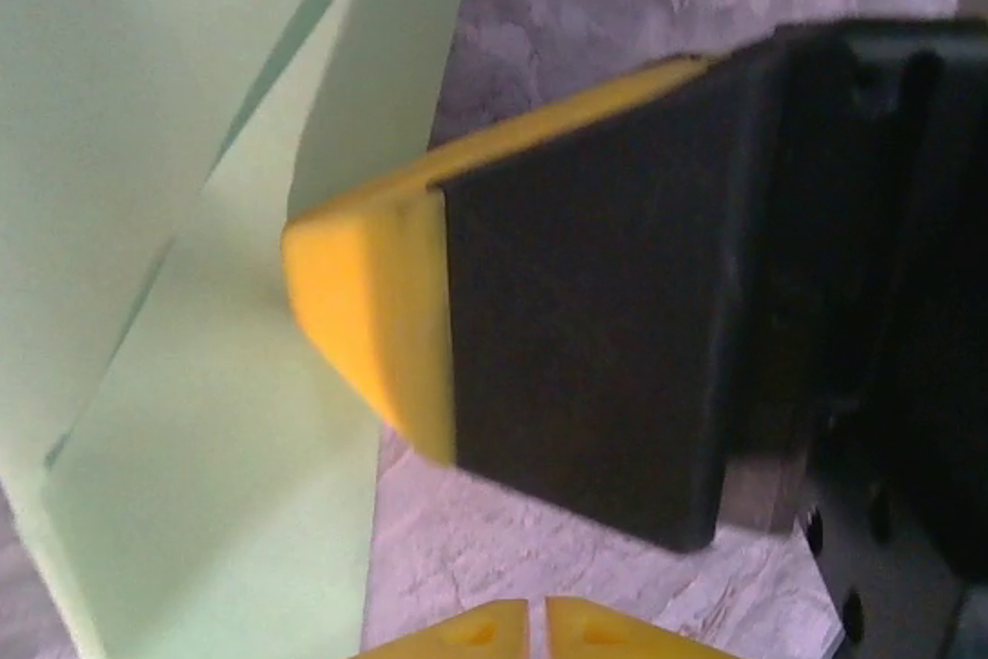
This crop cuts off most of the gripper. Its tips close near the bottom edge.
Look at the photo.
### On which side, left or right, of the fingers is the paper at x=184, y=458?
left

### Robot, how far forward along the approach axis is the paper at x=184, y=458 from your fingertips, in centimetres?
1.8

